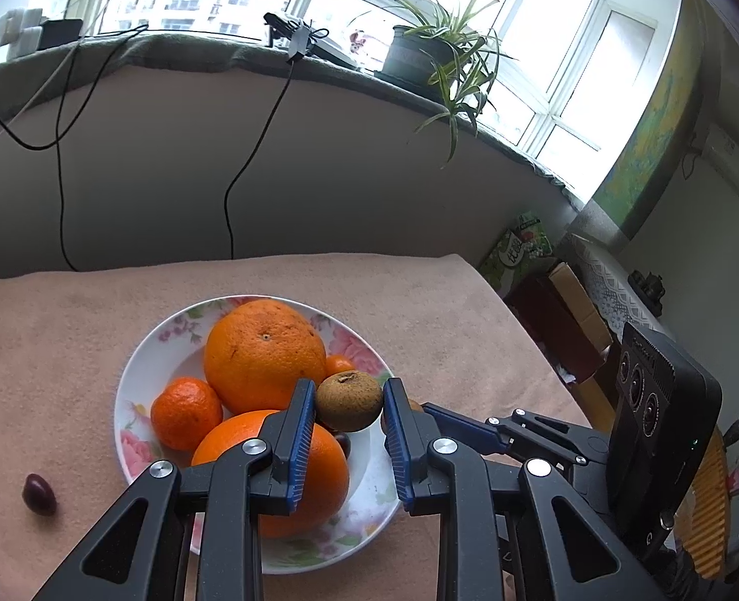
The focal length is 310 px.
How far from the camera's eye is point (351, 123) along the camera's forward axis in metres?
0.367

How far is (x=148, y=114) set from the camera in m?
0.224

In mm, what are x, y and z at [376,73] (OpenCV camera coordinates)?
(19, -390, 436)

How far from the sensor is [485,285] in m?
0.435

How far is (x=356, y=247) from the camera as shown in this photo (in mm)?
542

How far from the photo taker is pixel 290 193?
0.398 m

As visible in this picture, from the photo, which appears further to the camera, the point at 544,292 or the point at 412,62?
the point at 544,292

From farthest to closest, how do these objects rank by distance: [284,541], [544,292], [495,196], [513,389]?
[544,292] → [495,196] → [513,389] → [284,541]

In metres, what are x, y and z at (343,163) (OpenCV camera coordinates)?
(-0.034, -0.191, 0.407)

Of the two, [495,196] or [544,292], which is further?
[544,292]

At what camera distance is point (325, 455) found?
0.125m

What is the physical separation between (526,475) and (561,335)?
0.790 m

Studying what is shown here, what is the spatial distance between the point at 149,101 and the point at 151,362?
10.76 inches

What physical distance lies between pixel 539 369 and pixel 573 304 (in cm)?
45.2

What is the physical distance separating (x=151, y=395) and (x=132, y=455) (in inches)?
1.61

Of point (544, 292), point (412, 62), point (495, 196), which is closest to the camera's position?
point (412, 62)

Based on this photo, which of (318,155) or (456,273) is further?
(456,273)

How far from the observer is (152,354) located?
0.151m

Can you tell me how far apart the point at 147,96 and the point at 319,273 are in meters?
0.275

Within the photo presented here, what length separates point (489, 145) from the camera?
20.25 inches

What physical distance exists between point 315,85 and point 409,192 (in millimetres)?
252

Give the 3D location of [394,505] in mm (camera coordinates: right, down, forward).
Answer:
(15, 112, 145)

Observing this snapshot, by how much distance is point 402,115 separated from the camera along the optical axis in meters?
0.394
